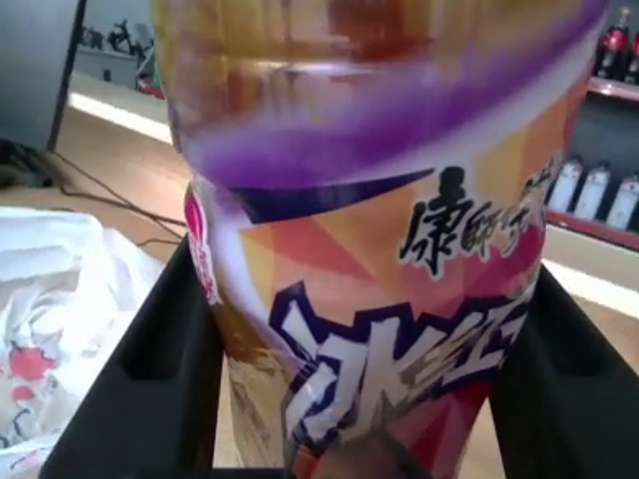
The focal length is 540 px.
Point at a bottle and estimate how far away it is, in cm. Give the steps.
Location: (631, 187)
Opposite edges: (616, 226), (638, 171)
Size in the image = sqrt((638 - 616)^2 + (226 - 171)^2) = 59 px
Actual size ≈ 17.4 cm
Distance from the camera = focal length * actual size / size in the image = 540 * 17.4 / 59 = 159.3 cm
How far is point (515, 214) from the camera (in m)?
0.070
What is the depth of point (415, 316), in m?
0.073
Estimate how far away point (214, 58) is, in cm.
6.1
